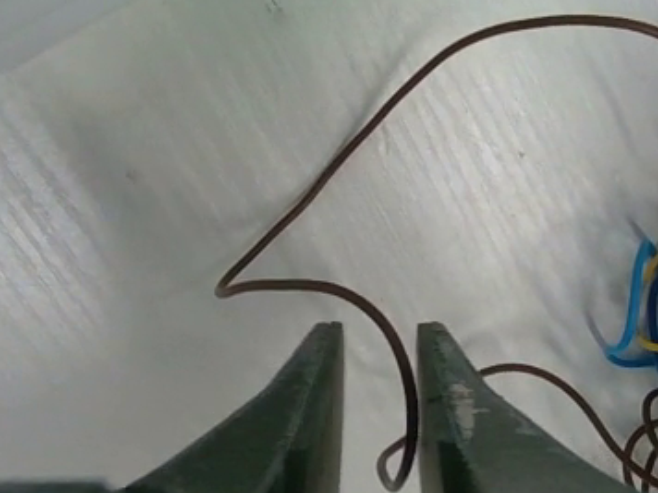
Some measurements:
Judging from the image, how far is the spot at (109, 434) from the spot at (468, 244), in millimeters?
88 mm

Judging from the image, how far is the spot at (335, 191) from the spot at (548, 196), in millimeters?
50 mm

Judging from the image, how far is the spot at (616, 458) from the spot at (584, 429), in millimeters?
14 mm

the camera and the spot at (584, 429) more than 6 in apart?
Yep

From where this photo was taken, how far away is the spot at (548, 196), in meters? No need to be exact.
0.18 m

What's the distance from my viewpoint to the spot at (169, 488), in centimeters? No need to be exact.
8 cm

